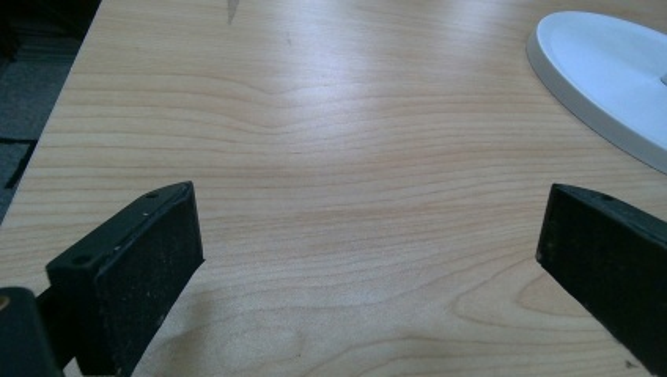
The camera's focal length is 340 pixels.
Does the gap between the lens and the point at (633,18) exceed 30 inches? (yes/no)
Answer:
no
Work out which of the point at (625,360) and the point at (608,22) is closer to the camera.
Answer:
point at (625,360)
Determine whether the point at (408,46) is positioned at a distance of less than 20 inches from the camera. (yes/no)
Answer:
yes
What's the camera's distance to the point at (126,124)? Answer in inches.
Answer:
5.7
Distance of the point at (301,292) from the lens? Answer in inches.
Answer:
4.5
